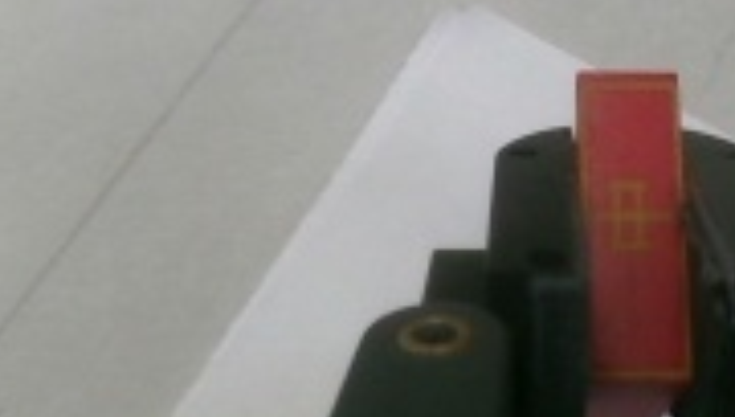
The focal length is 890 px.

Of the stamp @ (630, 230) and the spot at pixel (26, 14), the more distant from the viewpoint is the spot at pixel (26, 14).
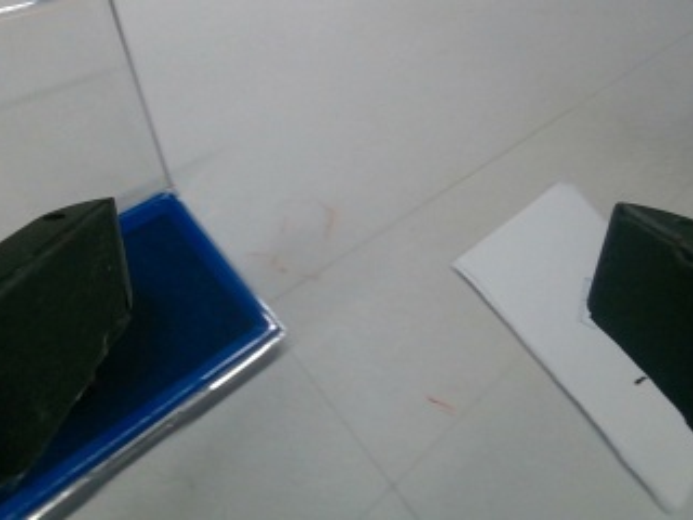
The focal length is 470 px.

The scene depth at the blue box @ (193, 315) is 186 millimetres.
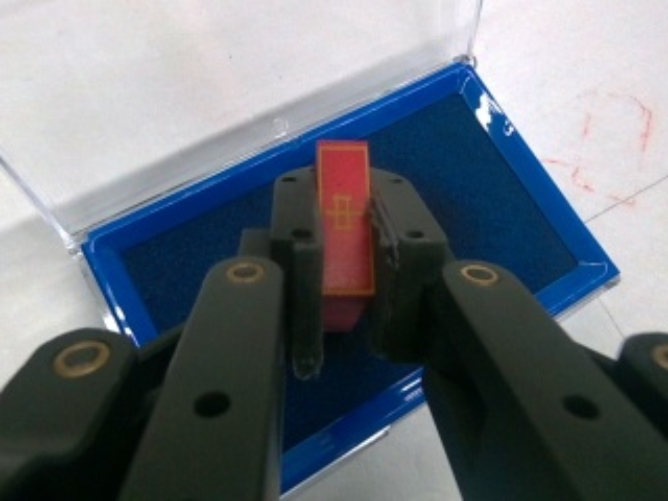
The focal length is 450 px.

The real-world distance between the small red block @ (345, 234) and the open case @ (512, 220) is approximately 64 millimetres.
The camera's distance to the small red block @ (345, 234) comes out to 101 millimetres.
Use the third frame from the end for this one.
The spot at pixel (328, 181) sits 176 millimetres from the camera.
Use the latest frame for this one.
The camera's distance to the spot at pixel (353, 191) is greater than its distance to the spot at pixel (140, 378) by 38 millimetres.
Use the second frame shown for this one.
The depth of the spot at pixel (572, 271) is 266 millimetres.
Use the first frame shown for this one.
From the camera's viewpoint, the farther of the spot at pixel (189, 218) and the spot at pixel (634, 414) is the spot at pixel (189, 218).
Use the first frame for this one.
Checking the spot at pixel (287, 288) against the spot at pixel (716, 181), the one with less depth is the spot at pixel (716, 181).
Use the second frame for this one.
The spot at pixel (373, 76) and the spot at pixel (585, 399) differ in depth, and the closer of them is the spot at pixel (585, 399).
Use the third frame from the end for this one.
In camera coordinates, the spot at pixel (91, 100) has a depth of 190 millimetres.
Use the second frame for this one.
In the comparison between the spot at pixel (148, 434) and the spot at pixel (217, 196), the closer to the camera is the spot at pixel (148, 434).
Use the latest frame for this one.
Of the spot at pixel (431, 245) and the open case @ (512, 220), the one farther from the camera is the open case @ (512, 220).
